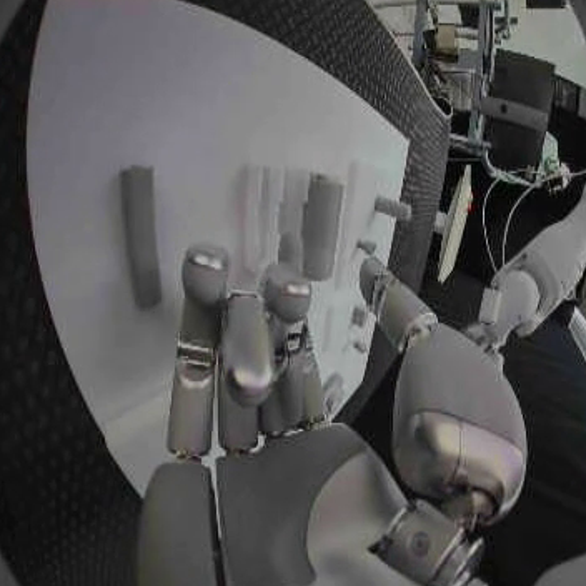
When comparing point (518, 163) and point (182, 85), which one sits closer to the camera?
point (182, 85)

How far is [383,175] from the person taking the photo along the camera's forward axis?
0.247 m

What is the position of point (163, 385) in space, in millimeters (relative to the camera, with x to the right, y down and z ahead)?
(-83, 46, 126)

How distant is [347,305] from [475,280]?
2.782 meters

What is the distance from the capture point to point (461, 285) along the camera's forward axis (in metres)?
1.975

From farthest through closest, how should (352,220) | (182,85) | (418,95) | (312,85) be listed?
(418,95) → (352,220) → (312,85) → (182,85)

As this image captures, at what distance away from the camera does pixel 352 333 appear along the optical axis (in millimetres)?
312

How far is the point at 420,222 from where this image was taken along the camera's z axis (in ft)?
1.455

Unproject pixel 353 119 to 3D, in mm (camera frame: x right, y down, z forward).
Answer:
(52, -130, 178)

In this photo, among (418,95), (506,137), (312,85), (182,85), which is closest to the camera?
(182,85)

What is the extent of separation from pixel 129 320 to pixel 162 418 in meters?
0.062

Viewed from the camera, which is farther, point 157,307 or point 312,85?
point 312,85

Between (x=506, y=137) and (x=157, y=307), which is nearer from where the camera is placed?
(x=157, y=307)

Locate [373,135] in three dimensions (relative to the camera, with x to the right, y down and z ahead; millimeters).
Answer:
(83, -138, 207)

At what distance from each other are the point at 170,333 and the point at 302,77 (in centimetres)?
15.8

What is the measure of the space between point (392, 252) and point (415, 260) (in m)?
0.204

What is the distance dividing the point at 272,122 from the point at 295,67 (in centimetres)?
3.8

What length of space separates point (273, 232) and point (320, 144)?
69mm

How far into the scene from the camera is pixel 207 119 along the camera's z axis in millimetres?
100

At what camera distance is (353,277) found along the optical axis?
25.8 cm

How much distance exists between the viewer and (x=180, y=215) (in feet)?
0.354

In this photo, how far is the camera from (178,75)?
0.082 metres

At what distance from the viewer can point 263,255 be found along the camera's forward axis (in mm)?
157
